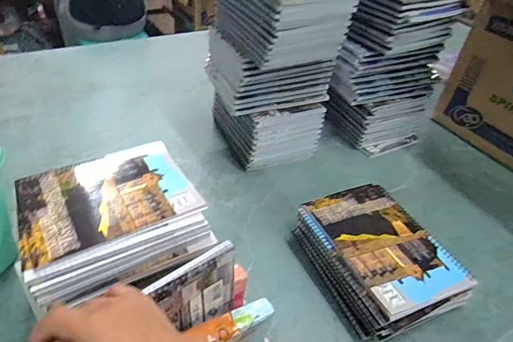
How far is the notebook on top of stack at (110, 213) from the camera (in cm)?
47.9
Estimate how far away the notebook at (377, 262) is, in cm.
56.3
